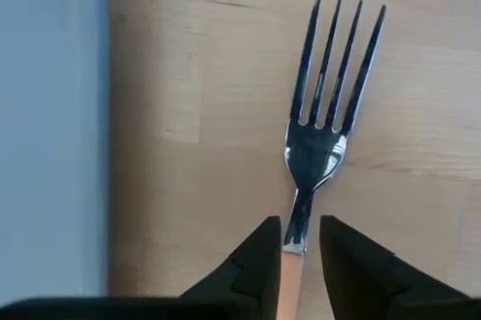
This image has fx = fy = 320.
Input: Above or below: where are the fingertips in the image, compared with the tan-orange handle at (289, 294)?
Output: above
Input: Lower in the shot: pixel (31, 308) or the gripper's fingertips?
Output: pixel (31, 308)
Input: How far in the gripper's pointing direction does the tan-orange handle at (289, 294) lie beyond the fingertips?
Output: 0.6 centimeters
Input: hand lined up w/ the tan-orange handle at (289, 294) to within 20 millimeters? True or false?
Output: false
